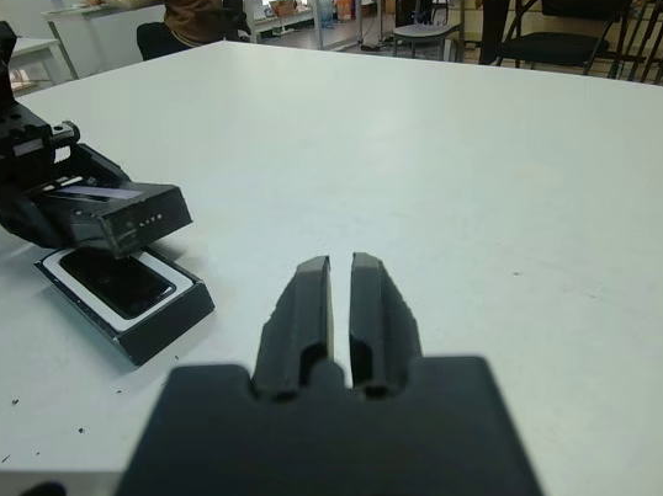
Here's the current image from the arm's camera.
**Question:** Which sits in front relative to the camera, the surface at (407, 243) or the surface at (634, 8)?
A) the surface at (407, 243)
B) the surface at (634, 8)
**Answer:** A

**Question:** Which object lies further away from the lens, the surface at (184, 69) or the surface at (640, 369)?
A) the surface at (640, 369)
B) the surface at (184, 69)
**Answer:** B

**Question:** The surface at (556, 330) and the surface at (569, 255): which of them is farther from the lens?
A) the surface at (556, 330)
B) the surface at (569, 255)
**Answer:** B

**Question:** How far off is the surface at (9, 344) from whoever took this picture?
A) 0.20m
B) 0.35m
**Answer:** A

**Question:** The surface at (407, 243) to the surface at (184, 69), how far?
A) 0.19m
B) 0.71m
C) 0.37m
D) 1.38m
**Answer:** B

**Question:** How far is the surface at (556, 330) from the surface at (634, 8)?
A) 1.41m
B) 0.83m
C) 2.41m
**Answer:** C

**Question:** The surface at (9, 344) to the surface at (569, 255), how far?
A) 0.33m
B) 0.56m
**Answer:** A

